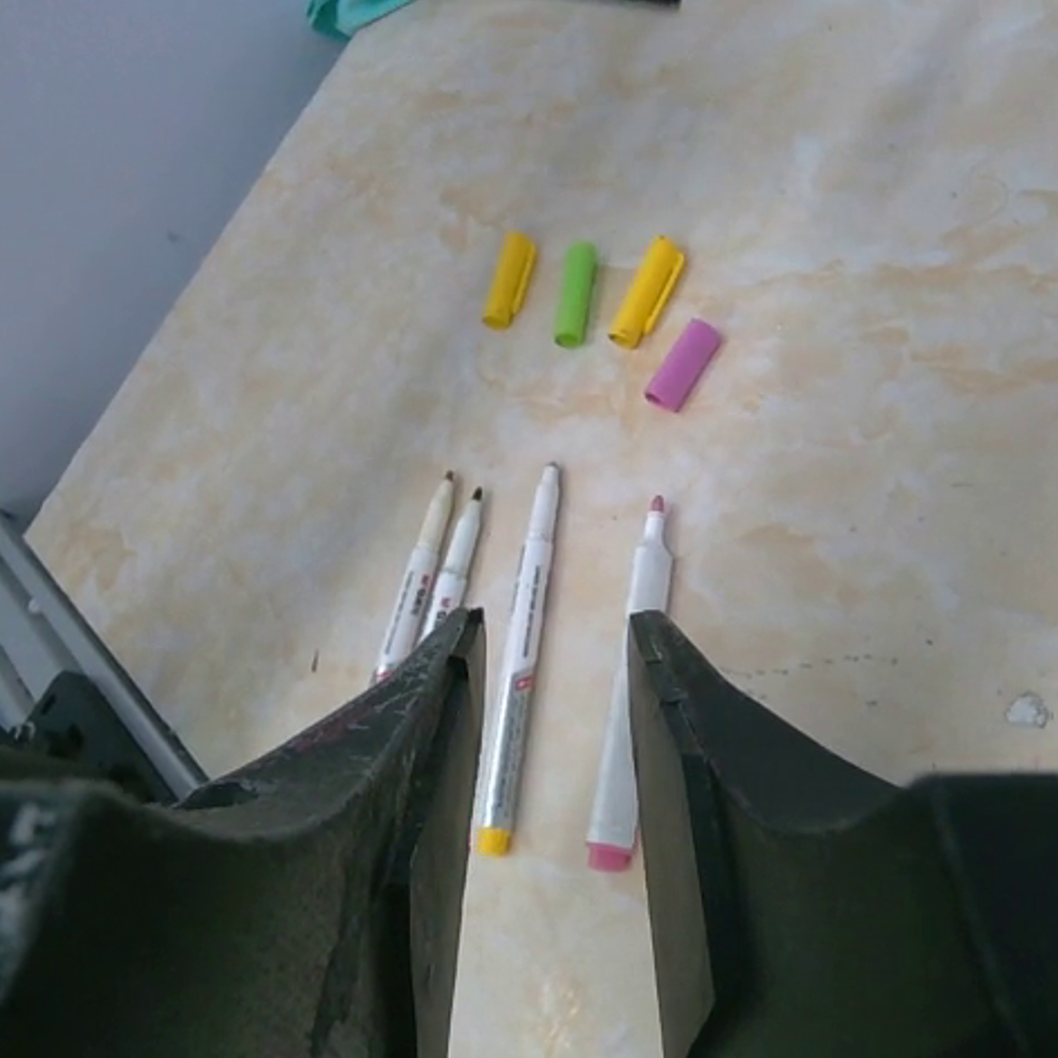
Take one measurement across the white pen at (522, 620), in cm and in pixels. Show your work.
Real size ~ 12.6 cm
Opposite edges: (488, 855), (544, 471)
Size in the image = sqrt((544 - 488)**2 + (855 - 471)**2) = 388 px
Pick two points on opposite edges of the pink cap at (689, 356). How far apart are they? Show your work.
Real size ~ 3.1 cm
Opposite edges: (659, 405), (708, 326)
Size in the image = sqrt((708 - 659)**2 + (405 - 326)**2) = 93 px
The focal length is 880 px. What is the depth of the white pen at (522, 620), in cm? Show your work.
Distance from the camera = focal length * real size / size in the image = 880 * 12.6 / 388 = 28.6 cm
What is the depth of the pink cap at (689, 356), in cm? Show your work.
Distance from the camera = focal length * real size / size in the image = 880 * 3.1 / 93 = 29.3 cm
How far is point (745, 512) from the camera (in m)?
0.264
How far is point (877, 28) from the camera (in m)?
0.315
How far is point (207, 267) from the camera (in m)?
0.523
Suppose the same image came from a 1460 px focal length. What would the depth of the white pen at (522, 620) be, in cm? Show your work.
Distance from the camera = focal length * real size / size in the image = 1460 * 12.6 / 388 = 47.4 cm
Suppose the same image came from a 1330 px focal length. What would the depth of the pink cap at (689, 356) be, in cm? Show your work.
Distance from the camera = focal length * real size / size in the image = 1330 * 3.1 / 93 = 44.3 cm
